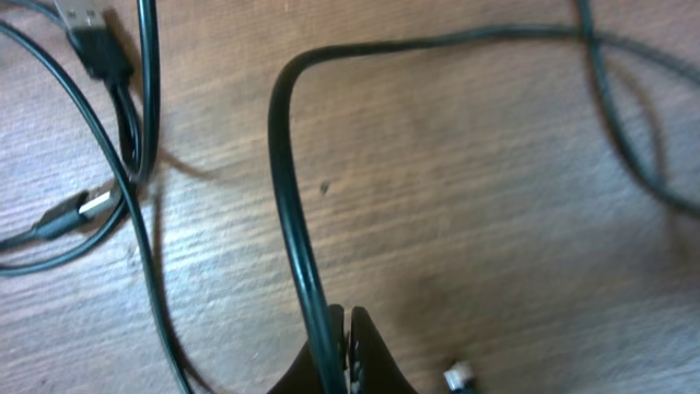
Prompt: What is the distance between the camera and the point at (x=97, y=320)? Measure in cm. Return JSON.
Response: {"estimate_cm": 13.2}

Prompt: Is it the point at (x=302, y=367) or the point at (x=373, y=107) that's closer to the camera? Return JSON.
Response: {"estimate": "point at (x=302, y=367)"}

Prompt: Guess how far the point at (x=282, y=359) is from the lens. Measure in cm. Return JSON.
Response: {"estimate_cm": 12.9}

